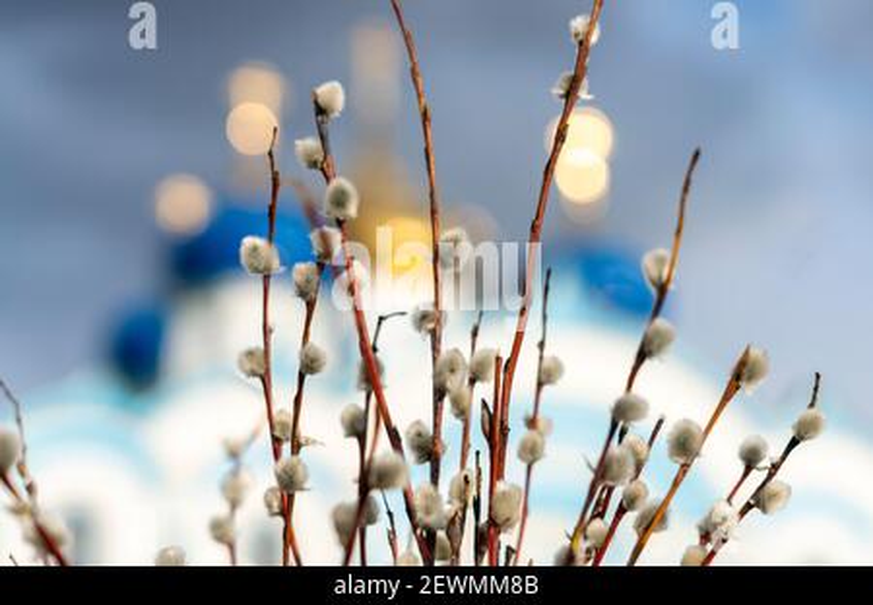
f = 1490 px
How far does the camera sit from the reddish-brown twig seen at column 367, row 340, in centimetres? Answer in JSON.
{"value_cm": 72.2}
Would you mind estimating how wide the reddish-brown twig seen at column 367, row 340 is, in centimetres? Answer in JSON.
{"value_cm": 0.4}
